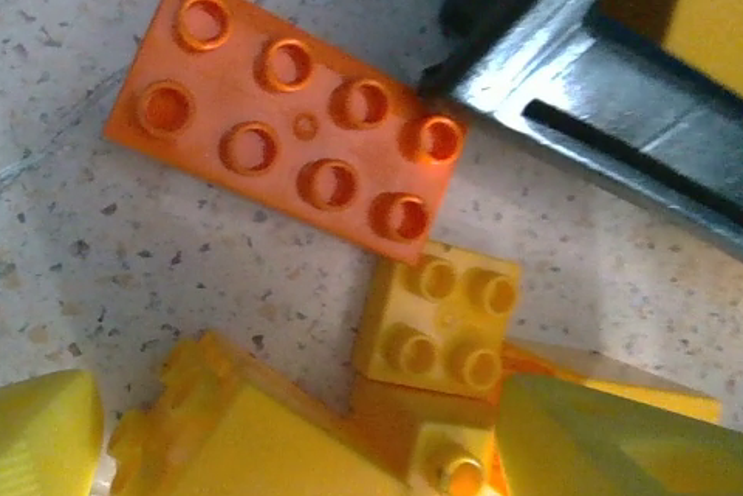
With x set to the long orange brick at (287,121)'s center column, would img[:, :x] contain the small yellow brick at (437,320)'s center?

no

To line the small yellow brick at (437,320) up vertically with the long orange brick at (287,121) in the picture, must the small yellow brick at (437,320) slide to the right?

no

